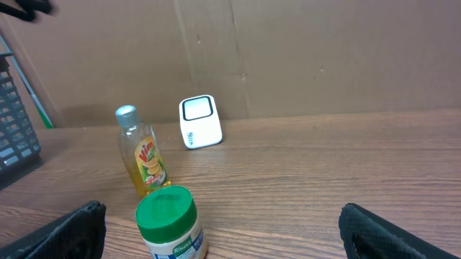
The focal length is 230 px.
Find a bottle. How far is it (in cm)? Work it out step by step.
Location: (142, 160)
Endpoints: (121, 155), (155, 143)
Size in the image = √((155 - 121)² + (155 - 143)²) = 36 px
Physical size ≈ 5.7 cm
Distance = focal length × physical size / size in the image = 230 × 5.7 / 36 = 36.4 cm
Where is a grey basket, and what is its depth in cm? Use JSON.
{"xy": [19, 146], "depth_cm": 55.9}
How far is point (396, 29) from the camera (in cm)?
46.6
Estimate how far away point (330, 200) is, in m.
0.334
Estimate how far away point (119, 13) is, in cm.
63.0
